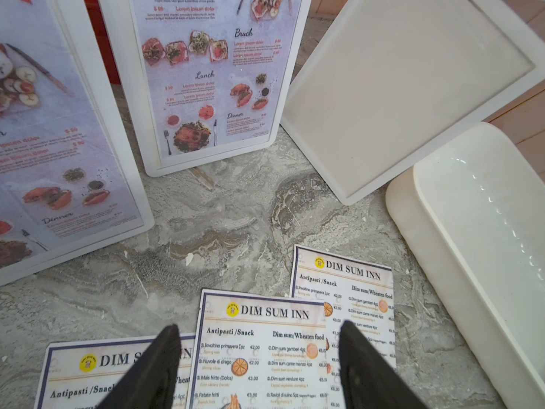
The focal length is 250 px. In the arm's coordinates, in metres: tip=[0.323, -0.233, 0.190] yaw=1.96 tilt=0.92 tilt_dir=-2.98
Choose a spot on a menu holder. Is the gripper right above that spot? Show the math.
Menu holder: pixel (207, 26)
Where the gripper would land: (210, 319)
Offset right in the image ≈ -0.032 m
Offset up in the image ≈ 0.196 m
Image right, in the arm's axes = (cos(yaw), sin(yaw)) = (cos(1.96), sin(1.96)) = (-0.379, 0.925)
Image up, in the arm's axes = (-sin(yaw), cos(yaw)) = (-0.925, -0.379)
Move = offset right × image right + offset up × image up = -0.032 × (-0.379, 0.925) + 0.196 × (-0.925, -0.379) = (-0.169, -0.104) m
Goal = tip + move = (0.323, -0.233) + (-0.169, -0.104) = (0.154, -0.337) m
Distance to move = √((-0.169)² + (-0.104)²) = 0.198 m
Lined up (within 0.02 m)? 0.198 ≥ 0.02, so no
